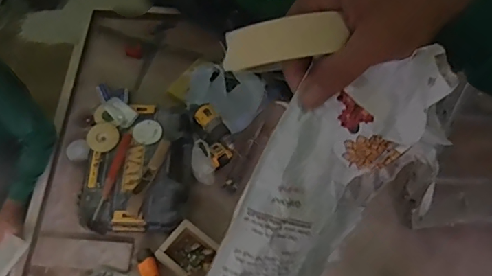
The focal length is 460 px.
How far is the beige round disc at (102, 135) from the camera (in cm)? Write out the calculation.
Endpoints: (86, 137), (119, 137)
True size ≈ 10.9 cm
Size in pixels = 119 - 86 = 33 px
Distance = focal length · true size / size in pixels = 460 · 10.9 / 33 = 151.9 cm
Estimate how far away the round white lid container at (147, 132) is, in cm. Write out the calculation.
Endpoints: (132, 132), (162, 132)
True size ≈ 10.0 cm
Size in pixels = 162 - 132 = 30 px
Distance = focal length · true size / size in pixels = 460 · 10.0 / 30 = 153.3 cm
